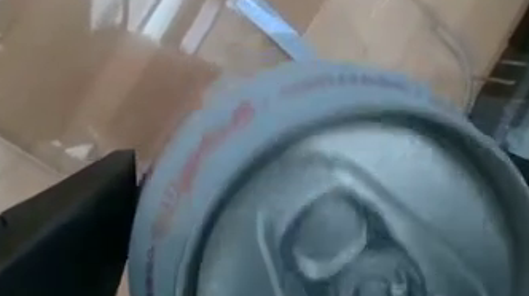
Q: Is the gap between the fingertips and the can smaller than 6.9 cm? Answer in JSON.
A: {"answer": true}
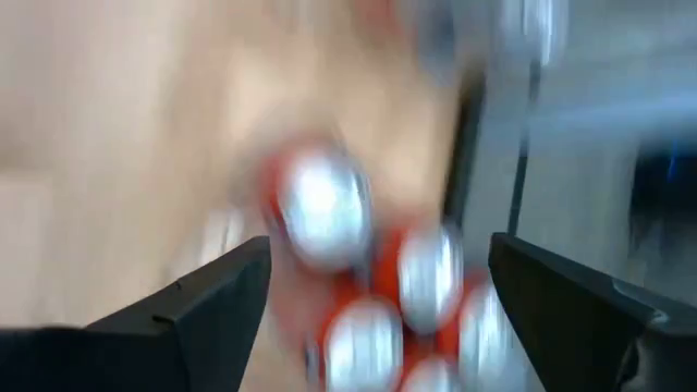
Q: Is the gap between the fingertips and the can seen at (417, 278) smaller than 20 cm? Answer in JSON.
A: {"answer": true}
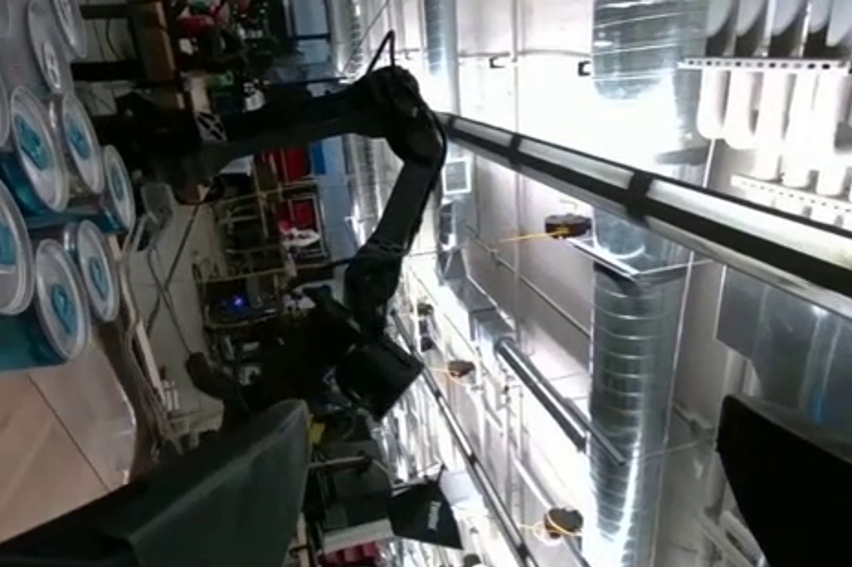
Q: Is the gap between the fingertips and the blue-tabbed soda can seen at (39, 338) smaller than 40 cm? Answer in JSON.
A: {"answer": true}
